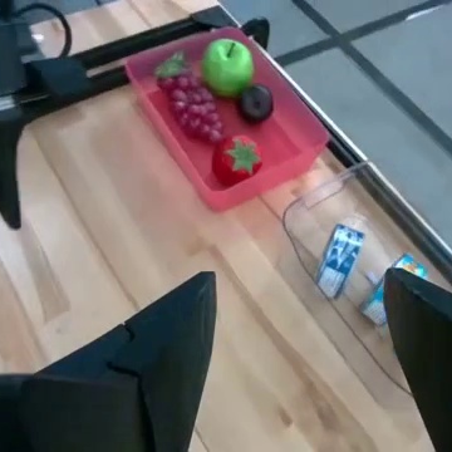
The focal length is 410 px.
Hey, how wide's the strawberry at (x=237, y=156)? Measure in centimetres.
6.6
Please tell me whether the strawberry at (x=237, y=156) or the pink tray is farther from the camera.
pink tray
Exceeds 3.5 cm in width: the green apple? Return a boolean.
true
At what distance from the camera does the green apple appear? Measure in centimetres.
58.1
